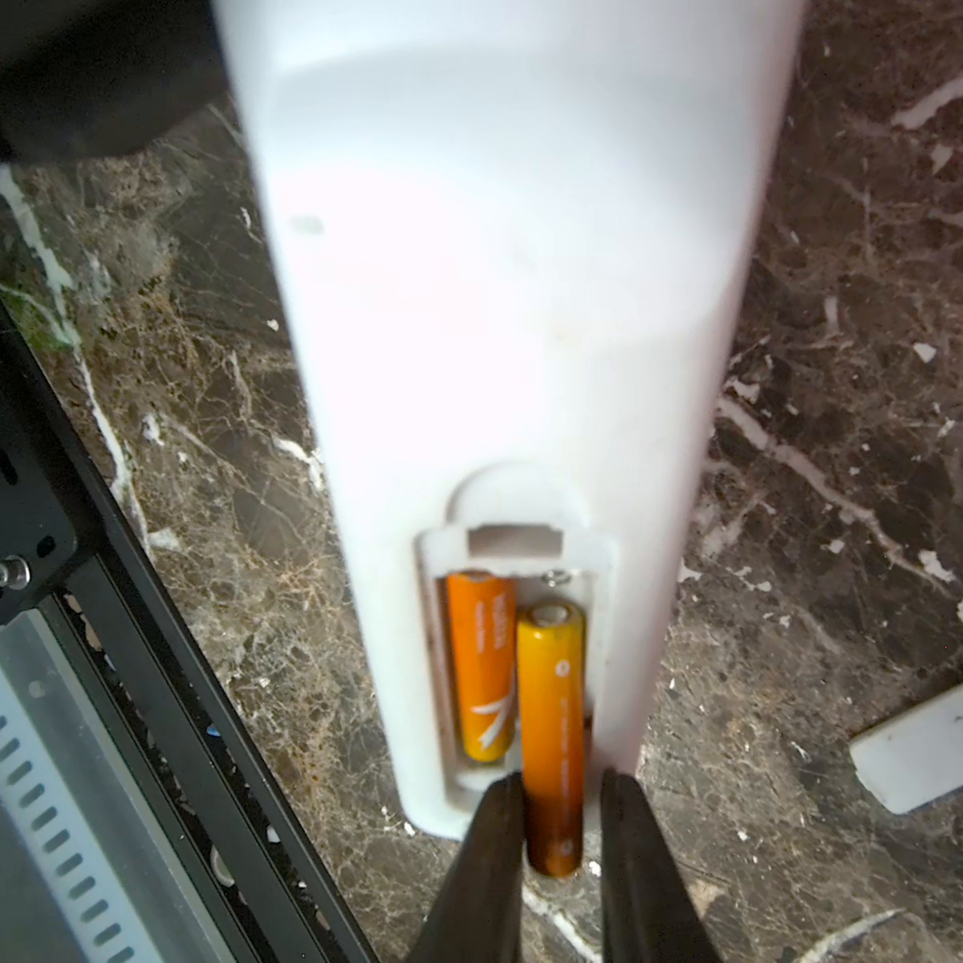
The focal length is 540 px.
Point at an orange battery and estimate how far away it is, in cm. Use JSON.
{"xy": [550, 630], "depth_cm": 7.7}
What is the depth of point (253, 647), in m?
0.215
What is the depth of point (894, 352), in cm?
16.3
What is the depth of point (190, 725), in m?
0.224
